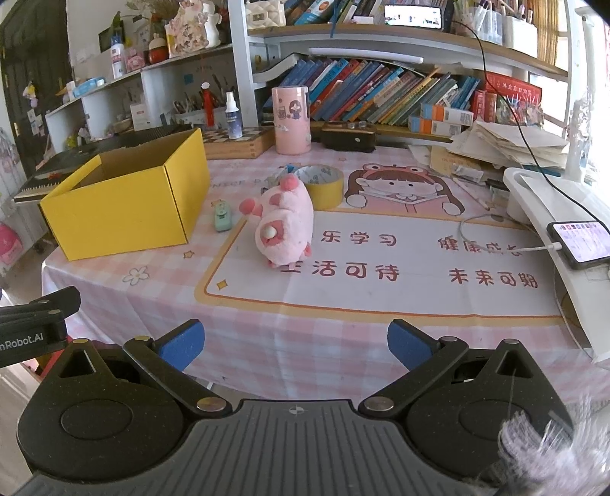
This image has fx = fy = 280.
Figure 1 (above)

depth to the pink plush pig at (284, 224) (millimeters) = 302
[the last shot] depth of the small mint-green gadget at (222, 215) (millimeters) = 414
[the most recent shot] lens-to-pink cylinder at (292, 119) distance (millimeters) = 608
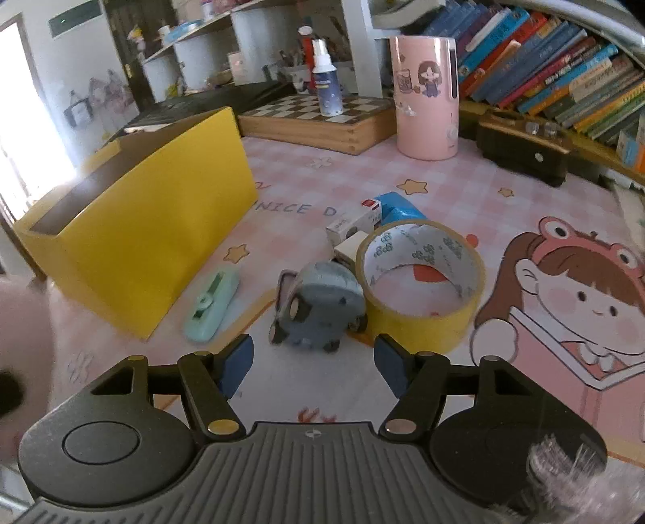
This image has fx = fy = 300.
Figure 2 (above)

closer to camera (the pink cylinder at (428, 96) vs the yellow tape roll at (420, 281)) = yellow tape roll
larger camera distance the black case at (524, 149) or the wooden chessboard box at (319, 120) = wooden chessboard box
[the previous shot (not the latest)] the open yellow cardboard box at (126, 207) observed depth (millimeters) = 337
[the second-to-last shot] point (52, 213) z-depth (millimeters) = 314
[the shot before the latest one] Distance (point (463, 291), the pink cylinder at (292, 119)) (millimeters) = 519
